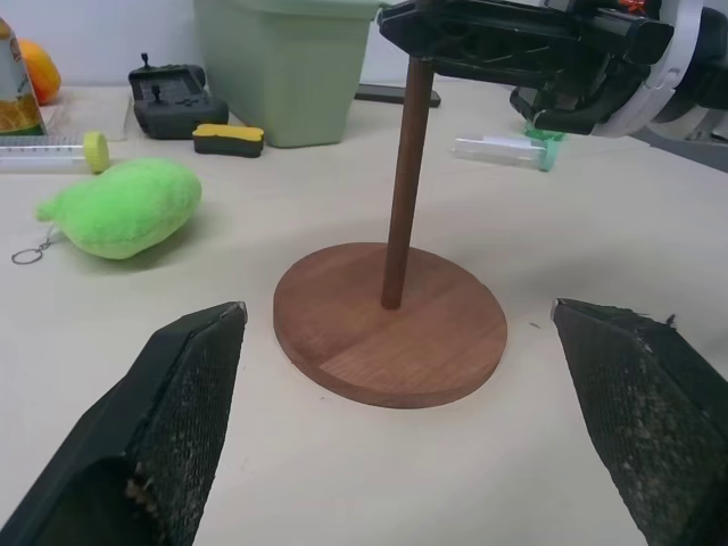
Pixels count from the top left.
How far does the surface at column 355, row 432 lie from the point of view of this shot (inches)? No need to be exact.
8 in.

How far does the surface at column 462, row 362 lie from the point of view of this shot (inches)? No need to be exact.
10 in.

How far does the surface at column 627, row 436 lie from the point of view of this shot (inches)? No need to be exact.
3 in.

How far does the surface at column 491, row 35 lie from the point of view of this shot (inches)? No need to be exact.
7 in.

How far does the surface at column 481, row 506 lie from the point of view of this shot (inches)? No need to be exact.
7 in.

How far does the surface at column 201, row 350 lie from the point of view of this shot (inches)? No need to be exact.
3 in.

